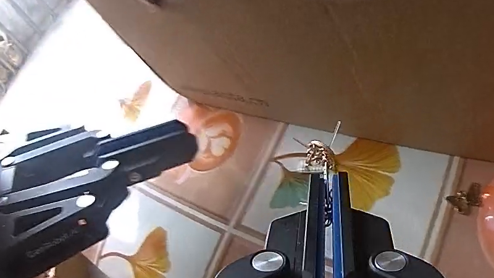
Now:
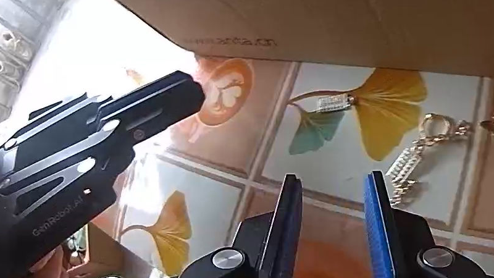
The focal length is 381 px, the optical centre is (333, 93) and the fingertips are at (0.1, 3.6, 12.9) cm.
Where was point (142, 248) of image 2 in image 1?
[119, 274]
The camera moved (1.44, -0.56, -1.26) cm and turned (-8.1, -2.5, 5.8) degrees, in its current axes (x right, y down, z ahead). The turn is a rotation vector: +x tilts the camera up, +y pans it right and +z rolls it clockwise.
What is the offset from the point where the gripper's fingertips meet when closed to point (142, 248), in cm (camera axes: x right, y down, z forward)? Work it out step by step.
In image 1: (119, 274)
Lens distortion: too large to triangulate
Depth by eye ≈ 21.4 cm
Right of the camera ≈ -12.6 cm
Down from the camera ≈ 10.2 cm
Offset = (right, down, depth) - fingertips = (-12.6, 10.2, 21.4) - (0.1, 3.6, 12.9) = (-12.7, 6.6, 8.5) cm
Between the fingers? no
